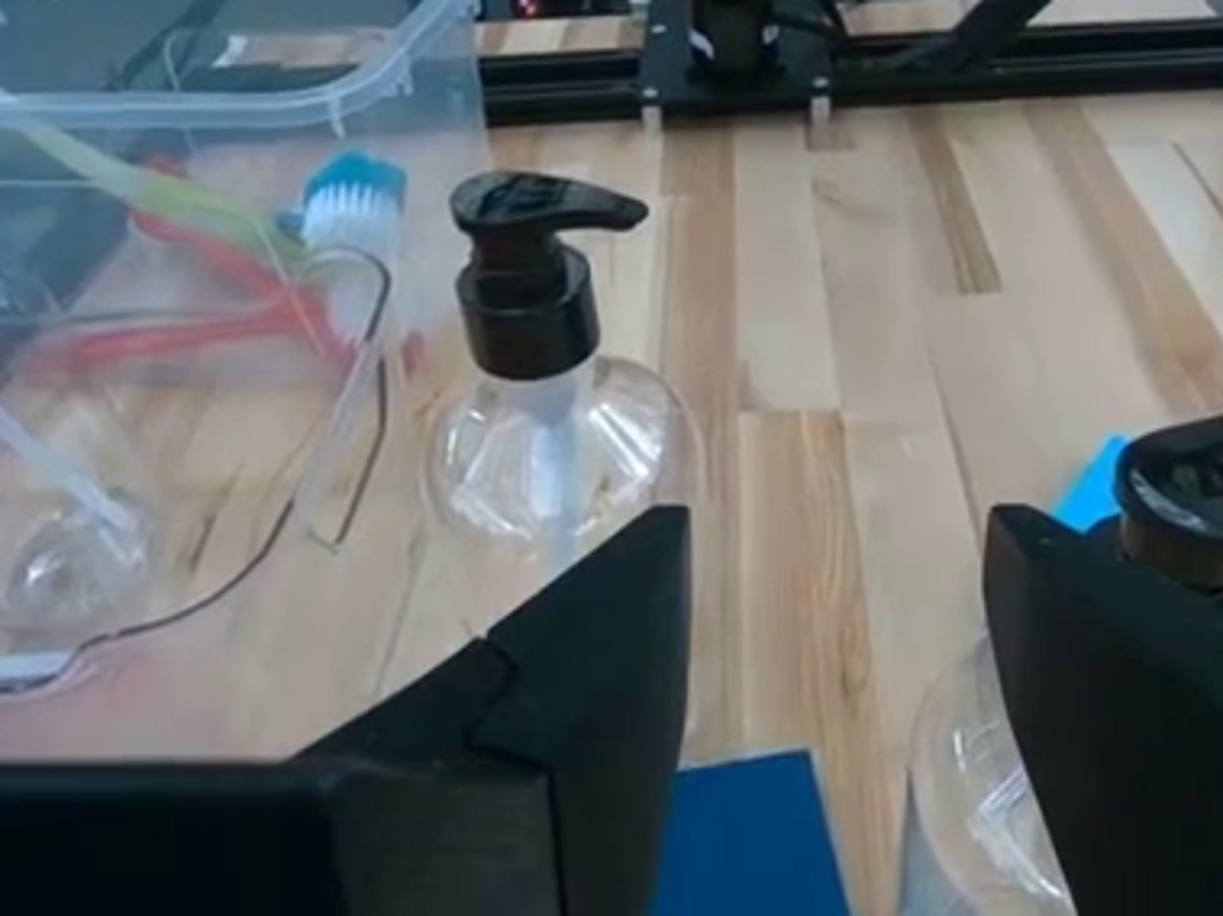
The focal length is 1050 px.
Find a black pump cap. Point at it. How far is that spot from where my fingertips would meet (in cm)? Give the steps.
Where the fingertips would meet: at (846, 559), depth: about 11.0 cm
Black pump cap: at (524, 285), depth: about 23.5 cm
Forward = object depth - fingertip depth = 23.5 - 11.0 = 12.5 cm
Right of the fingertips: about -6.1 cm
Down from the fingertips: about -3.9 cm
Straight-line distance = sqrt(forward^2 + right^2 + down^2) = sqrt(12.5^2 + (-6.1)^2 + (-3.9)^2) = 14.4 cm
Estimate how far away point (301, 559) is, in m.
0.385
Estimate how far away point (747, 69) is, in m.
0.647
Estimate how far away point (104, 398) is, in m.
0.457
